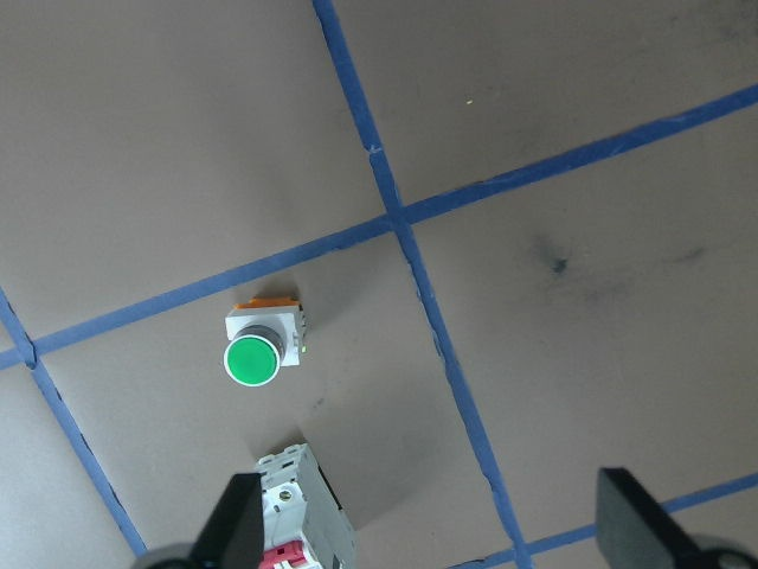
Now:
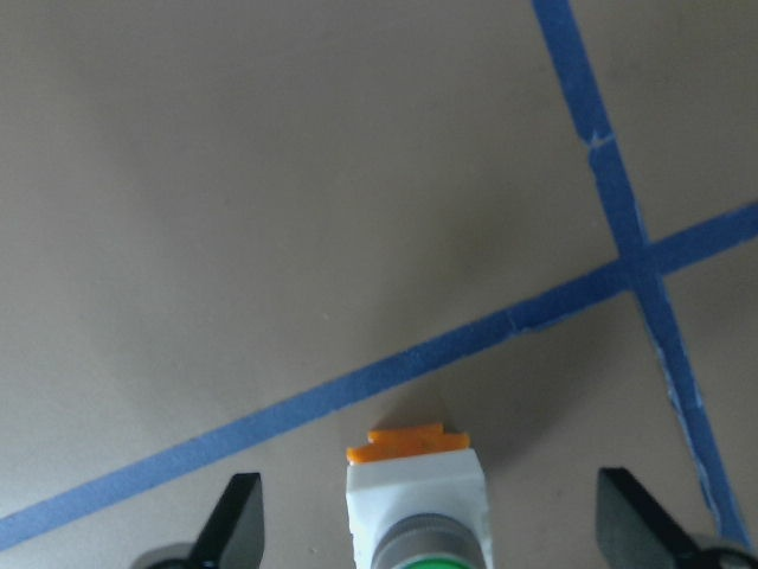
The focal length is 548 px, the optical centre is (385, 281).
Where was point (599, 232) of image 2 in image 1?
[376, 199]
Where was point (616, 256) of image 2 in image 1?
[385, 212]
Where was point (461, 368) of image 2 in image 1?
[301, 267]
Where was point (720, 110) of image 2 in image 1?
[441, 137]
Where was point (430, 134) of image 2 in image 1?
[285, 141]
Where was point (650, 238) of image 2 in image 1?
[404, 204]
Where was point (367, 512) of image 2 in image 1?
[234, 325]
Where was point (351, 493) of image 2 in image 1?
[228, 318]
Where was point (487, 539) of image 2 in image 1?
[295, 347]
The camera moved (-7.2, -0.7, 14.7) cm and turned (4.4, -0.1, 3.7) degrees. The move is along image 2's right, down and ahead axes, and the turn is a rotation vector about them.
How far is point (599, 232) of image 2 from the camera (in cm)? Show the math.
Same point in image 1: (376, 199)
Lens distortion: small
Without the rotation = (376, 199) rotated by (-4.4, 0.1, -3.7) degrees = (373, 242)
Parallax in x = 373 - 599 = -226 px
Pixels from centre = 373 - 385 = -12 px
Depth = (focal length * move right - pixels from centre * move ahead) / parallax = (548 * (-7.2) - (-12) * 14.7) / (-226) = (-3945.6 - (-176.4)) / (-226) = -3769.2 / (-226) = 16.7 cm
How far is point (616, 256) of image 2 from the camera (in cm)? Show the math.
Same point in image 1: (385, 212)
Lens distortion: small
Without the rotation = (385, 212) rotated by (-4.4, 0.1, -3.7) degrees = (383, 255)
Parallax in x = 383 - 616 = -233 px
Pixels from centre = 383 - 385 = -2 px
Depth = (focal length * move right - pixels from centre * move ahead) / parallax = (548 * (-7.2) - (-2) * 14.7) / (-233) = (-3945.6 - (-29.4)) / (-233) = -3916.2 / (-233) = 16.8 cm
